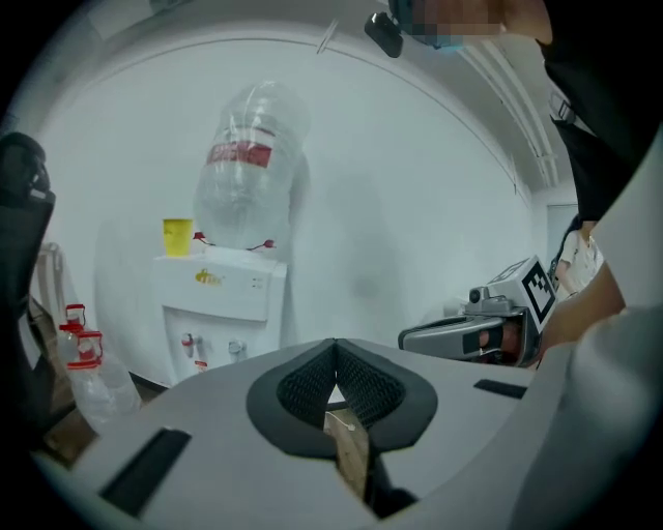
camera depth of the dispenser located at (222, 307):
26 centimeters
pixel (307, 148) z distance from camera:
54 centimeters
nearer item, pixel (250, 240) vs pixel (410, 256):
Pixel (250, 240)
